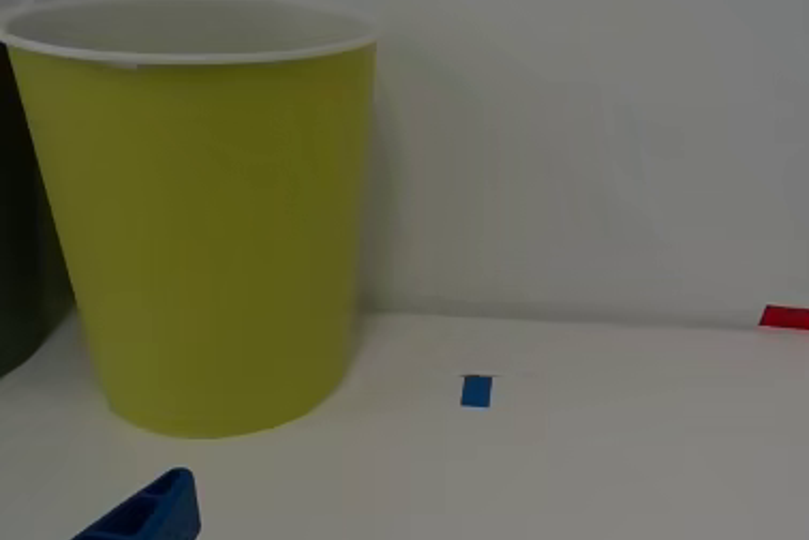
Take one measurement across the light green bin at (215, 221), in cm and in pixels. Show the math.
Physical size ≈ 16.6 cm
Edge pixels: (55, 220), (361, 215)
Apparent size = √((361 − 55)² + (220 − 215)²) = 306 px
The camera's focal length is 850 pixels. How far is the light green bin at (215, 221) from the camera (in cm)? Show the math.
Depth = focal length × physical size / apparent size = 850 × 16.6 / 306 = 46.1 cm
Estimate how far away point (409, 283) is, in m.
0.644
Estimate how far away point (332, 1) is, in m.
0.555
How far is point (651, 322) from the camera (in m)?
0.657
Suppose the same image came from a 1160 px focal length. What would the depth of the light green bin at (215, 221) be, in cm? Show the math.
Depth = focal length × physical size / apparent size = 1160 × 16.6 / 306 = 62.9 cm
